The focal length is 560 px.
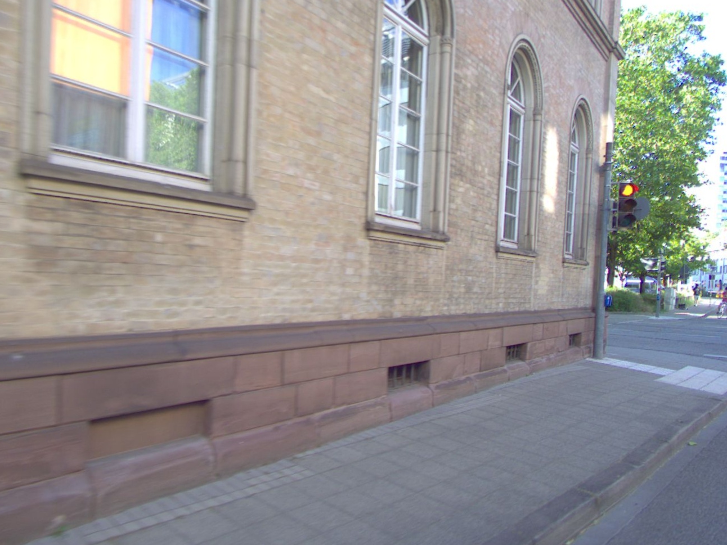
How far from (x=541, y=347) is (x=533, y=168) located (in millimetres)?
2609

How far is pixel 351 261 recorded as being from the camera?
4860 mm

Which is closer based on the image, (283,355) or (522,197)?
(283,355)

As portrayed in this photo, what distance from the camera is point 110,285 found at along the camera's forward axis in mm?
2965

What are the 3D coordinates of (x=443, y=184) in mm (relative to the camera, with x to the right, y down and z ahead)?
(859, -922, 6233)

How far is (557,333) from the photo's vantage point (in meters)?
9.50

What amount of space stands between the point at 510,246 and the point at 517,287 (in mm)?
749

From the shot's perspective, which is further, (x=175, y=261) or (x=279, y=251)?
(x=279, y=251)

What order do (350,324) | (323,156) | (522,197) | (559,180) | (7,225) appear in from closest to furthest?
1. (7,225)
2. (323,156)
3. (350,324)
4. (522,197)
5. (559,180)

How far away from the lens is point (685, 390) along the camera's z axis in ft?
26.4

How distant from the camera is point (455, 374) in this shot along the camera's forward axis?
6.44 m

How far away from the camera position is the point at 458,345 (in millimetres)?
6452

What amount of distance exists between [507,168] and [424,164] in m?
3.10

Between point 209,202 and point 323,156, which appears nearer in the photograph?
point 209,202

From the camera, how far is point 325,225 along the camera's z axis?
4.54m

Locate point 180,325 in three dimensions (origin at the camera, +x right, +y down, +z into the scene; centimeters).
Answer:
(-114, 32, 338)

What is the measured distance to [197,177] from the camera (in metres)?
3.70

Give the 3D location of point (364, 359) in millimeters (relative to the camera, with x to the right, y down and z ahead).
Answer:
(2, 733, 4911)

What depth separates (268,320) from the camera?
4.03 metres

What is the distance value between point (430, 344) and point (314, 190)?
2261 millimetres

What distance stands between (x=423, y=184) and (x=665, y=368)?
6.59 m

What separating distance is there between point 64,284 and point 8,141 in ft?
2.37

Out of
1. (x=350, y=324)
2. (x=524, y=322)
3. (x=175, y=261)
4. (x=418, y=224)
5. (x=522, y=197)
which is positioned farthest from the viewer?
(x=522, y=197)
